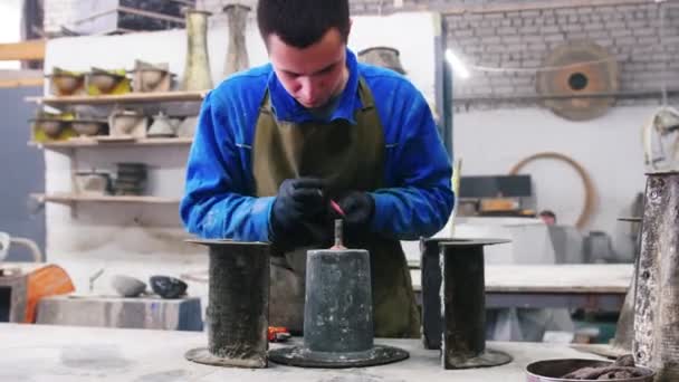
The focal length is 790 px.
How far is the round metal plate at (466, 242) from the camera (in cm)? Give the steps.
Edges: (422, 242), (510, 242)
Actual size ≈ 15.7 cm
Size in the image = 510 - 422 = 88 px
Distance = focal length · actual size / size in the image = 790 · 15.7 / 88 = 140.9 cm
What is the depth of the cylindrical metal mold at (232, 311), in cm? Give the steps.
Edges: (230, 240), (224, 366)
Actual size ≈ 22.3 cm
Size in the image = √((230 - 224)² + (366 - 240)²) = 126 px
Distance = focal length · actual size / size in the image = 790 · 22.3 / 126 = 139.8 cm
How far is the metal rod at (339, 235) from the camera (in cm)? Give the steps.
Edges: (338, 219), (339, 248)
Actual size ≈ 5.4 cm
Size in the image = √((339 - 338)² + (248 - 219)²) = 29 px
Distance = focal length · actual size / size in the image = 790 · 5.4 / 29 = 147.1 cm
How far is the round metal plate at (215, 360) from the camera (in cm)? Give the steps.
Edges: (185, 353), (267, 362)
Actual size ≈ 14.5 cm
Size in the image = √((267 - 185)² + (362 - 353)²) = 82 px
Distance = focal length · actual size / size in the image = 790 · 14.5 / 82 = 139.7 cm
